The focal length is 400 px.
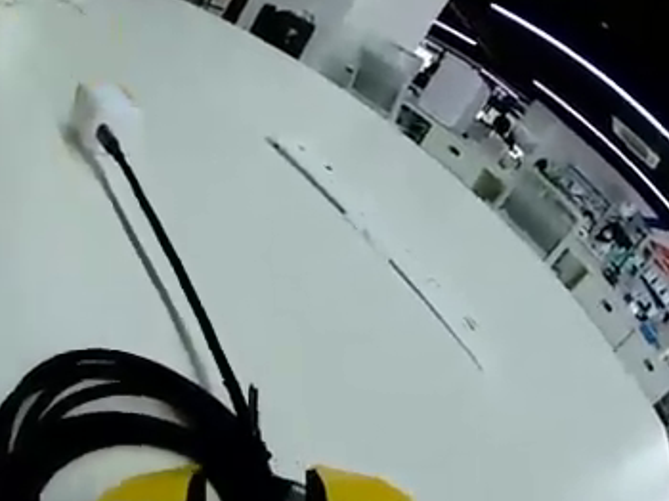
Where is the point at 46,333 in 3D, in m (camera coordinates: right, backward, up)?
(-0.106, -0.120, -0.029)

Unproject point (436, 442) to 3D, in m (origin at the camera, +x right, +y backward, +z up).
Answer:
(0.059, -0.197, -0.101)

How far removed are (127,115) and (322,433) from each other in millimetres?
223

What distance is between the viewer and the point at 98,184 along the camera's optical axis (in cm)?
20.5

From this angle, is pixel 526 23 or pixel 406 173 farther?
pixel 526 23

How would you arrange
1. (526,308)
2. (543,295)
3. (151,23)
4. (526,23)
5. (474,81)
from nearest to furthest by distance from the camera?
1. (526,308)
2. (543,295)
3. (151,23)
4. (474,81)
5. (526,23)

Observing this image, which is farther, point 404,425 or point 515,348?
point 515,348

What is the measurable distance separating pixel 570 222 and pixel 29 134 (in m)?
2.194

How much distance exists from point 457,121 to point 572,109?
371.3 centimetres

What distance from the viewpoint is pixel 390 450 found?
0.573 ft

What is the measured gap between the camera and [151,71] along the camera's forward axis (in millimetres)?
422

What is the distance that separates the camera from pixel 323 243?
29.3 centimetres

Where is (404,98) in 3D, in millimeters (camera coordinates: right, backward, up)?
(474, -2441, 970)

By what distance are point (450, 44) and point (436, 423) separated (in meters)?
6.220

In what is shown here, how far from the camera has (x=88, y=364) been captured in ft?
0.385

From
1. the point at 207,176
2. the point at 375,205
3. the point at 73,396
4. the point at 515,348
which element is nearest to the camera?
the point at 73,396

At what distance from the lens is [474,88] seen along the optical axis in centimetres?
224.0

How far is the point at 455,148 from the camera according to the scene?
2.269 m

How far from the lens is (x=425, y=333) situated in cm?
27.7

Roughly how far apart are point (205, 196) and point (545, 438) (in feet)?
1.049

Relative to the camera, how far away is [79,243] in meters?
0.163

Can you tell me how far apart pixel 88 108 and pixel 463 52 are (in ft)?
19.977

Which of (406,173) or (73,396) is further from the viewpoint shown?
(406,173)
